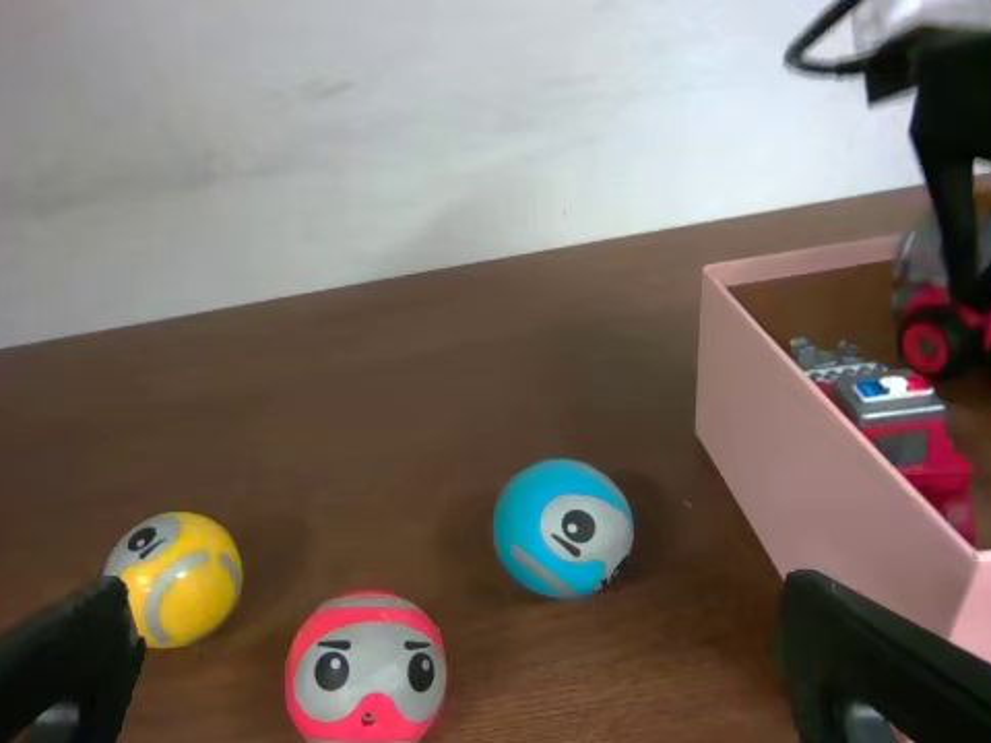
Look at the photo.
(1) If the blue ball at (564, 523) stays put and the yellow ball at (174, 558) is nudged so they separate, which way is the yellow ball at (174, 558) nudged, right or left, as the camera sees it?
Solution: left
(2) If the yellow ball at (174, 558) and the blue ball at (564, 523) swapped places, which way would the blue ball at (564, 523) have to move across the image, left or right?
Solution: left
